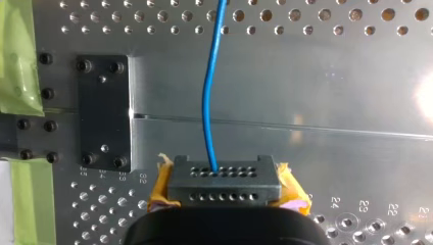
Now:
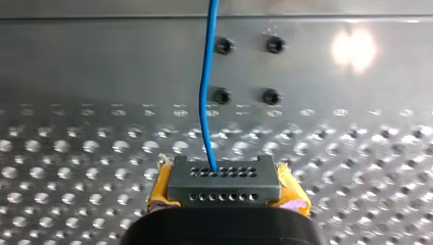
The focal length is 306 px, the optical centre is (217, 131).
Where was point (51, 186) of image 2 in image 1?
out of view
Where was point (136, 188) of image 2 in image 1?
out of view
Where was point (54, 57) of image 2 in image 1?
out of view
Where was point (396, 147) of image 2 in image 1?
out of view
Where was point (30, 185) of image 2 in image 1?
out of view
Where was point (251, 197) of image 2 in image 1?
moved
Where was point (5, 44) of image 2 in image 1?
out of view
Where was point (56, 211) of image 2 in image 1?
out of view
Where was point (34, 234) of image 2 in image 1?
out of view
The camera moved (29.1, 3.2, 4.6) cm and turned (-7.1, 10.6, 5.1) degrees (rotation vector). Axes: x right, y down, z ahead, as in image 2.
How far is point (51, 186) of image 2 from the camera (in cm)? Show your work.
Same point in image 1: out of view, so can't triangulate
Depth by eye ≈ 21.7 cm
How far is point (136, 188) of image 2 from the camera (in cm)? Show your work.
Same point in image 1: out of view, so can't triangulate
Depth by eye ≈ 21.5 cm
